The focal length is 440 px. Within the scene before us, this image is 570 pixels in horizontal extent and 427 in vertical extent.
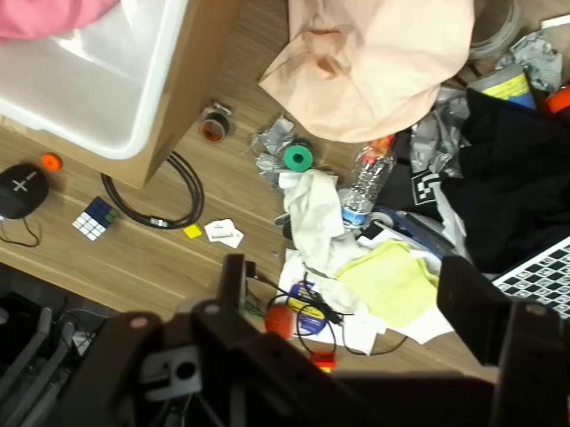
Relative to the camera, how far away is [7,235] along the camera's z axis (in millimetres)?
1050

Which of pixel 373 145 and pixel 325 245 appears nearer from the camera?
pixel 373 145

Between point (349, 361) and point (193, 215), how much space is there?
52.8 centimetres

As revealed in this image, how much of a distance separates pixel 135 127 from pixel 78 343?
271.1 cm

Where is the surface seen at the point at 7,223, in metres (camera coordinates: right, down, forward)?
(-0.672, 0.025, 1.022)

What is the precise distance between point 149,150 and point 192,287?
599 millimetres

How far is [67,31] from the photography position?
0.42 m

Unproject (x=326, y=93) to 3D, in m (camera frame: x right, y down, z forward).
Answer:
(0.062, -0.179, 0.656)

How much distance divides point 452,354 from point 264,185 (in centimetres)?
58.1

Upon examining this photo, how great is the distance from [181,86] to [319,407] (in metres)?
0.46

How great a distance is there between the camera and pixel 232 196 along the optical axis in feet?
2.77

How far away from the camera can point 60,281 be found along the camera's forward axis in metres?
1.12

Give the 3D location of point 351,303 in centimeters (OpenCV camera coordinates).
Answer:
(13.9, 18.9, 91.8)

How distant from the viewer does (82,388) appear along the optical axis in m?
0.09

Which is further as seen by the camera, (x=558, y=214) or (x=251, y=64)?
(x=251, y=64)

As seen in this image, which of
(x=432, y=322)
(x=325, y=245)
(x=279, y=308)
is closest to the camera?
(x=325, y=245)

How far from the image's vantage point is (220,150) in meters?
0.79

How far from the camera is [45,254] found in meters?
1.07

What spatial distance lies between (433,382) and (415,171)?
637mm

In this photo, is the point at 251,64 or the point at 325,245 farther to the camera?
the point at 325,245

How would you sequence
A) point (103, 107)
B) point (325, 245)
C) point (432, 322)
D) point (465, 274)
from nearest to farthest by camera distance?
point (465, 274) → point (103, 107) → point (325, 245) → point (432, 322)

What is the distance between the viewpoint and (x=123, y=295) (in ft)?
3.63

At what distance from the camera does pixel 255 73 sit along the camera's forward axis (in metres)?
0.69
